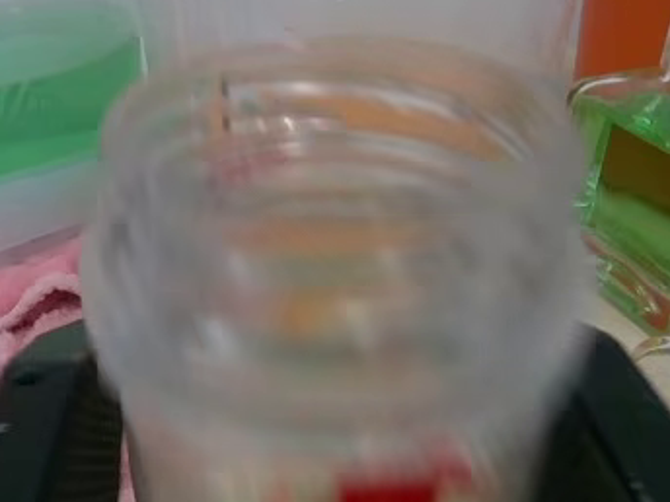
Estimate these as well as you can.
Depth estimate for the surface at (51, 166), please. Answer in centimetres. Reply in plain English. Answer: The camera is separated from the surface at (51, 166) by 36.7 cm.
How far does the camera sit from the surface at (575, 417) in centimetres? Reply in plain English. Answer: The distance between the lens and the surface at (575, 417) is 7.3 cm.
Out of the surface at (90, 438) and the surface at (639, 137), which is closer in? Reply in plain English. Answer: Looking at the surface at (90, 438) and the surface at (639, 137), the camera sits closer to the surface at (90, 438).
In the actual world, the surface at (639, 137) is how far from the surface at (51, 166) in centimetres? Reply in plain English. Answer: The surface at (639, 137) and the surface at (51, 166) are 26.5 cm apart.
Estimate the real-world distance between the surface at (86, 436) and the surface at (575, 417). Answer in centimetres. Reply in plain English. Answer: The surface at (86, 436) and the surface at (575, 417) are 4.5 cm apart.
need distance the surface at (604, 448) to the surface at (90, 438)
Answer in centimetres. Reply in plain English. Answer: The distance of the surface at (604, 448) from the surface at (90, 438) is about 4.6 cm.
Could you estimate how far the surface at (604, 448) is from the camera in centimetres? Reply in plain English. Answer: The surface at (604, 448) lies at roughly 6.9 cm from the camera.
